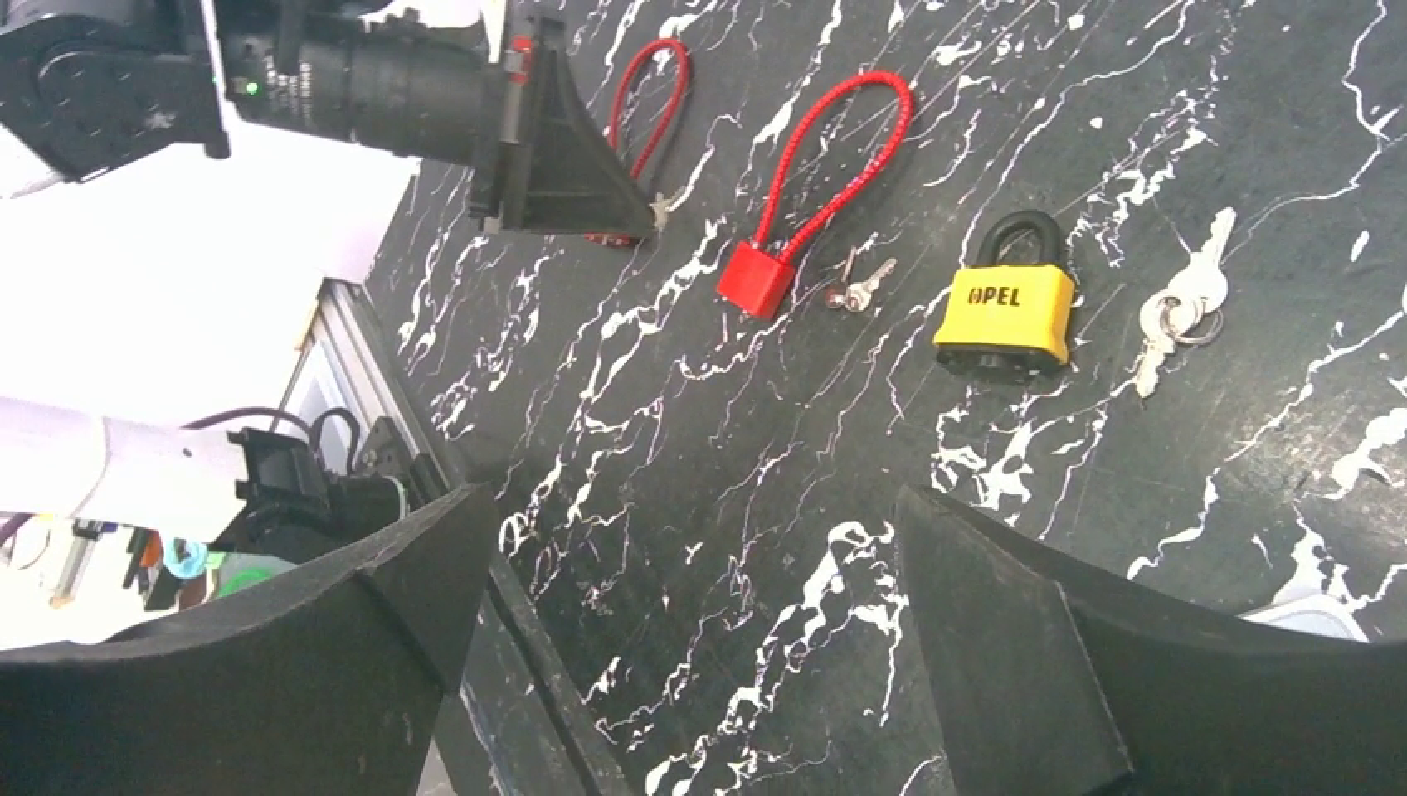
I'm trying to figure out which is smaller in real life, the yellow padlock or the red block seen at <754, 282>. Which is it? red block
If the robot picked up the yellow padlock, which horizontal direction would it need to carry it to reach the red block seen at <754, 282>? left
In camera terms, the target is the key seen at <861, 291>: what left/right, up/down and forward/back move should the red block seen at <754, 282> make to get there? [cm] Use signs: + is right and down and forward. [5.2, 0.8, -2.1]
